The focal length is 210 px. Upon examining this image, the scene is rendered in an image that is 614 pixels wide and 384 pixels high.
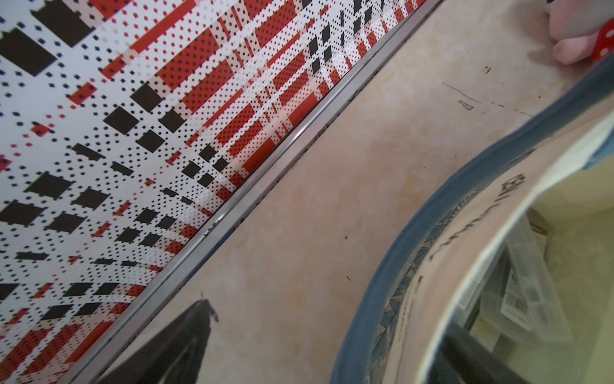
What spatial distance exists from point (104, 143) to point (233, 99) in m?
0.141

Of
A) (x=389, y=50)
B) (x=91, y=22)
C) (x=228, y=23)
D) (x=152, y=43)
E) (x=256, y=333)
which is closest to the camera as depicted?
(x=91, y=22)

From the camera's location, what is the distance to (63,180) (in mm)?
197

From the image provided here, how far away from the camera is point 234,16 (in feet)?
0.742

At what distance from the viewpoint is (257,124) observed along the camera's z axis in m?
0.339

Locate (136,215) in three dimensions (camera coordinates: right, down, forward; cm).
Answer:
(-21.8, 3.0, 27.1)

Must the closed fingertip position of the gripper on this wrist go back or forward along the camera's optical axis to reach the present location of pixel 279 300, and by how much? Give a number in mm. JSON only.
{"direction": "forward", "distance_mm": 191}

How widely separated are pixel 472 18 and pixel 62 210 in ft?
2.137

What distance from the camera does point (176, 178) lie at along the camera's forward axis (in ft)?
0.930

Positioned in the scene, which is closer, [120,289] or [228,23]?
[228,23]

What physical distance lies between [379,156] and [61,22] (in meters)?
0.339

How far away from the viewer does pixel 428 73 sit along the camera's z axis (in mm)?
371

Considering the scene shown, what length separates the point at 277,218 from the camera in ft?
1.087

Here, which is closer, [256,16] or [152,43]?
[152,43]

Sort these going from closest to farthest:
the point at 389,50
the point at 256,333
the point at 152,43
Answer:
the point at 152,43, the point at 256,333, the point at 389,50

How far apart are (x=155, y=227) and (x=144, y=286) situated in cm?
11.2

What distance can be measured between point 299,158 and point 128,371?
0.323 meters

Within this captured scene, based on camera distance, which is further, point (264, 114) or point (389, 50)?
point (389, 50)

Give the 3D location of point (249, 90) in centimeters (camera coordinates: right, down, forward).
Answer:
(-8.2, -12.7, 29.2)

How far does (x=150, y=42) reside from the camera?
0.617ft

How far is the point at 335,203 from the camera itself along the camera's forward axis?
32.0 cm

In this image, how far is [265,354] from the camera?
26.6 centimetres

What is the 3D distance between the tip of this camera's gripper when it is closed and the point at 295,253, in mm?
213

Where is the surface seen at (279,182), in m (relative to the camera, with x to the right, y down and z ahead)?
(-0.050, -0.011, 0.355)

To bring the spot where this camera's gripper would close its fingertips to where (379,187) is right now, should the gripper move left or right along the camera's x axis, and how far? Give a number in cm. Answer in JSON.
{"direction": "right", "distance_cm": 10.1}

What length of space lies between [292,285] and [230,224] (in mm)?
138

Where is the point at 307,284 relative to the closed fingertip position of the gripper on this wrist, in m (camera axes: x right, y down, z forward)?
(-0.003, 0.066, 0.191)
